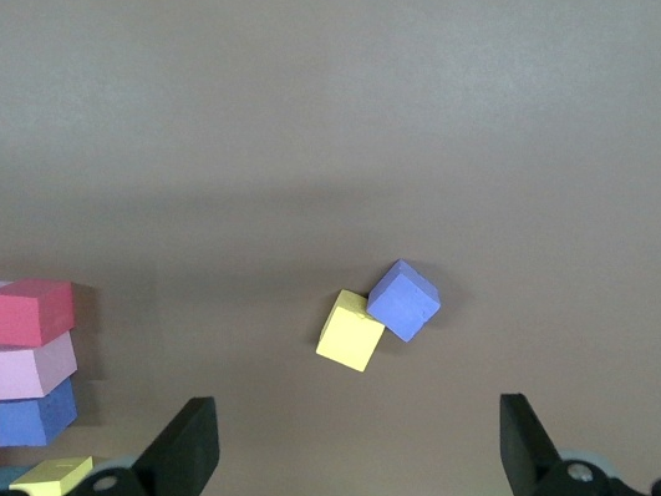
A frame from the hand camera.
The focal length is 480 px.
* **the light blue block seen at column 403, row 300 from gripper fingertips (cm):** 37
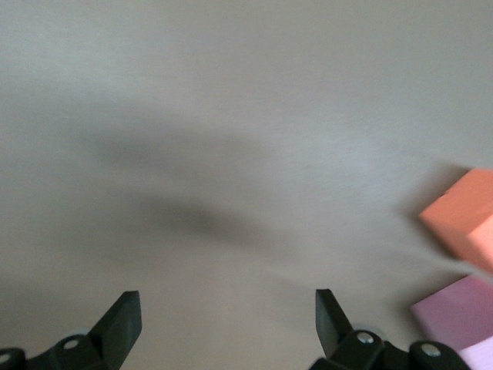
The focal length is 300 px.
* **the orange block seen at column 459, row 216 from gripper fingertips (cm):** 19
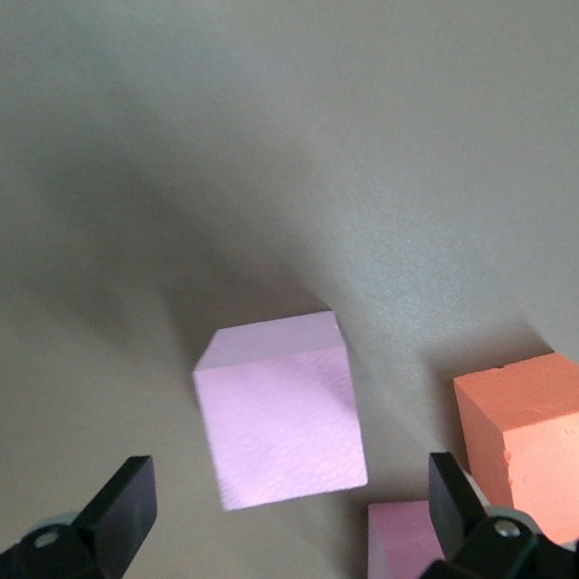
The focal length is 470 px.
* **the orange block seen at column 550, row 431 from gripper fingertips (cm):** 11
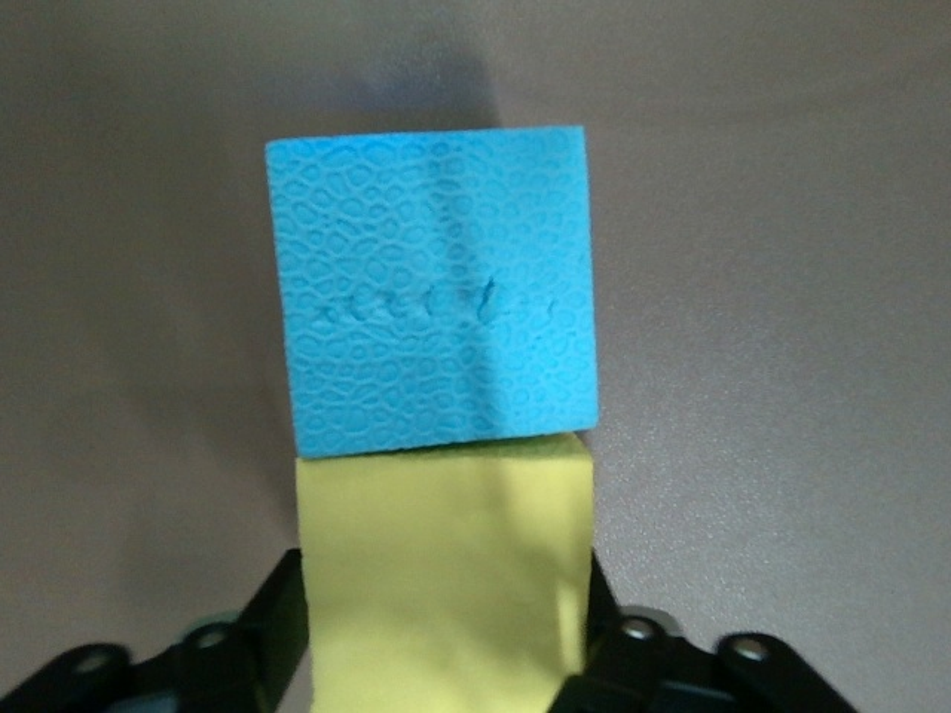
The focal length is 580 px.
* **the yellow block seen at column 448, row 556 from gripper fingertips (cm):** 5
